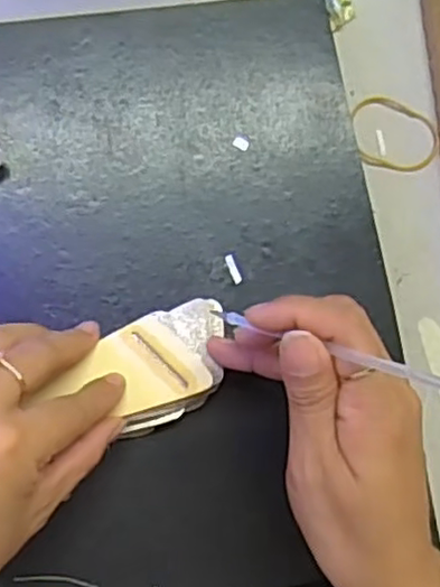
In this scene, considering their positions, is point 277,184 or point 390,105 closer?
point 277,184

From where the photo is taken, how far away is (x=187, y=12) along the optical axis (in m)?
0.38

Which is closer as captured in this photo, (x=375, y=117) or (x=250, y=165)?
(x=250, y=165)

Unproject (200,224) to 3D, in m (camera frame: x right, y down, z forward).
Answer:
(-0.010, -0.036, 0.371)

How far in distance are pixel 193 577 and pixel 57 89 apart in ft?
0.84

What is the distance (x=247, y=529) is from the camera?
361mm

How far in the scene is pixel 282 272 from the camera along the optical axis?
37.4cm

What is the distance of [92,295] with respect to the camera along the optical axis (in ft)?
1.17

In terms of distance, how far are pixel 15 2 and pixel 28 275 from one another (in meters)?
0.16

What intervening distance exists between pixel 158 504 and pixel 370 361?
5.51 inches

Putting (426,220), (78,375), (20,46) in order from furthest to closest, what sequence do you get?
(426,220) > (20,46) > (78,375)

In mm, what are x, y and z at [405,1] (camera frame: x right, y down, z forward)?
(108, -170, 427)

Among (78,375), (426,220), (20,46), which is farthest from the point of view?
(426,220)

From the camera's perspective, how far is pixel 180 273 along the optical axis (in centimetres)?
36.5

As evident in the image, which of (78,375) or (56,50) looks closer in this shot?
(78,375)

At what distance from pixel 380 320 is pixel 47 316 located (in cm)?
17.2

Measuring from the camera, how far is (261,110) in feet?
1.26

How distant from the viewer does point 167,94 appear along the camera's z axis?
374 millimetres

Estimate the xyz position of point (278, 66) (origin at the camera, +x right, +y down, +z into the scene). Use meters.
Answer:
(0.031, -0.122, 0.386)

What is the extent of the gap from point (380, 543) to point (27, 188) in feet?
0.76

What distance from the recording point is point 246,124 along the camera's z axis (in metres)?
0.38

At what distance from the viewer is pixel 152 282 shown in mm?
362

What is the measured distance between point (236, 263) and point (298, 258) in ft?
0.11
